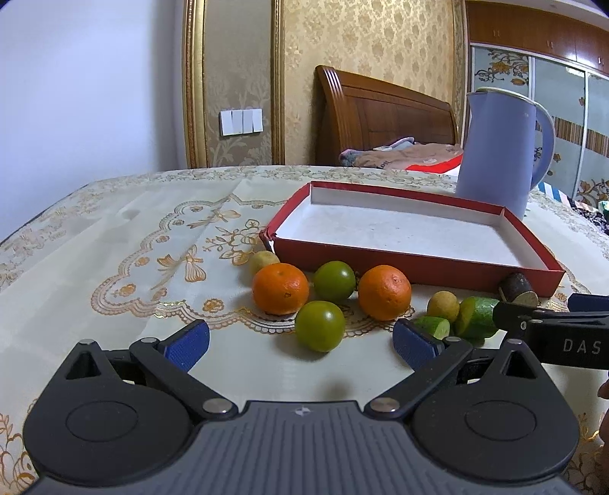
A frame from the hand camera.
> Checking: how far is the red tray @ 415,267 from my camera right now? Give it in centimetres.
Approx. 23.8 cm
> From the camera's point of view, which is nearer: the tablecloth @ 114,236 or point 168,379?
Point 168,379
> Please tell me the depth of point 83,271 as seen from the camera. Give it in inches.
Approx. 10.1 in
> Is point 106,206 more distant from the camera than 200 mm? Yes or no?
Yes
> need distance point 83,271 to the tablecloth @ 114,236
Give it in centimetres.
Approx. 8.8 cm
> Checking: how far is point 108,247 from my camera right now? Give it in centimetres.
Approx. 30.5 cm
